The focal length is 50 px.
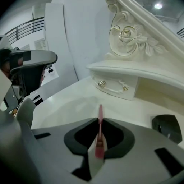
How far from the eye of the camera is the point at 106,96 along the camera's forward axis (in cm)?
16.7

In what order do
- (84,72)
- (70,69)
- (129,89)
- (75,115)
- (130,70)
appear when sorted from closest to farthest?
1. (130,70)
2. (129,89)
3. (75,115)
4. (84,72)
5. (70,69)

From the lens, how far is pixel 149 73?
60mm

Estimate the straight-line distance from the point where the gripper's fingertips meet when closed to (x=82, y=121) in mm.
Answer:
50

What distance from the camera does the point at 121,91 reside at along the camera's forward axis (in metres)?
0.129

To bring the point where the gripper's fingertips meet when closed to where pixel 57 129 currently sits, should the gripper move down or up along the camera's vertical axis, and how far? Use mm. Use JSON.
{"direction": "down", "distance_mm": 55}

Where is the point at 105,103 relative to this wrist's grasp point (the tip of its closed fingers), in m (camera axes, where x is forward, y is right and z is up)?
(0.040, 0.027, 0.018)

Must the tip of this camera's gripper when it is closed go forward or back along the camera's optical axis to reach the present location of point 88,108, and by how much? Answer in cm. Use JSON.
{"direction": "forward", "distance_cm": 4.1}

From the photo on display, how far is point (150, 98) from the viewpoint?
0.356ft

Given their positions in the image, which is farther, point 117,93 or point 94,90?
point 94,90

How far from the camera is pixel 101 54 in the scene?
0.302m

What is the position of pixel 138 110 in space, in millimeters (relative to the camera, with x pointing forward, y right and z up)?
(100, 112, -46)

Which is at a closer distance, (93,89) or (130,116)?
(130,116)

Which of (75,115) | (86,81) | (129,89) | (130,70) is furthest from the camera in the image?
(86,81)

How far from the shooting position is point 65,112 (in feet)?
0.509

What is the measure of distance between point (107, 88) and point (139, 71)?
0.096 metres

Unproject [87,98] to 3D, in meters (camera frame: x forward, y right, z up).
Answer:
(0.184, -0.014, -0.020)

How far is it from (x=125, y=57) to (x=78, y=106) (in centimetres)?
24.5

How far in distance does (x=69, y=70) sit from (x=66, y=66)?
80 mm

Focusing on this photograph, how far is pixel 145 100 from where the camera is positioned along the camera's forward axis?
0.110 m

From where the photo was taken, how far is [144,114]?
0.086 m

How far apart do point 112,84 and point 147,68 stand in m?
0.092

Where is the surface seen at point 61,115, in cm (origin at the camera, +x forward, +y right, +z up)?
(14.8, -9.3, -7.1)

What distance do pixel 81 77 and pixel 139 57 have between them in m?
0.687

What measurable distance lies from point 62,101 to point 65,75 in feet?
2.030

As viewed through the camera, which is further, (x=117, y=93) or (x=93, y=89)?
(x=93, y=89)

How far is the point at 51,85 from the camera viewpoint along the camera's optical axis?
2.077 ft
